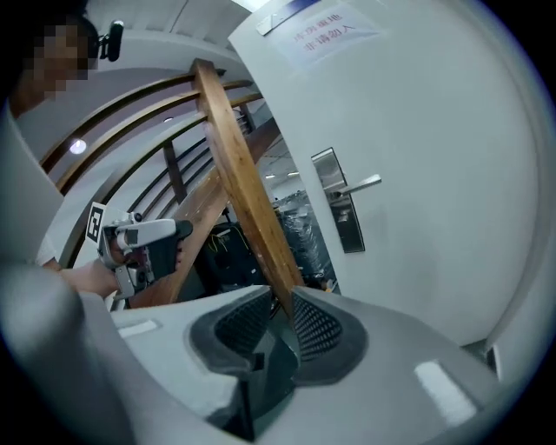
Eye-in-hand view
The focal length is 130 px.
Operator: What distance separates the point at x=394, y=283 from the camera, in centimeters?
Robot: 33.5 cm
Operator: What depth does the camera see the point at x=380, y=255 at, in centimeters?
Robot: 34.4 cm
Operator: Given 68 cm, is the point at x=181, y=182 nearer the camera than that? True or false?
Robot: false
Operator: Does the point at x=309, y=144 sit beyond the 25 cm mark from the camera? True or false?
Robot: true
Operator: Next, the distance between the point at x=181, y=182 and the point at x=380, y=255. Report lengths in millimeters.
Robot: 2256 mm
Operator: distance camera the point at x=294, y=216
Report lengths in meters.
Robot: 1.148 m
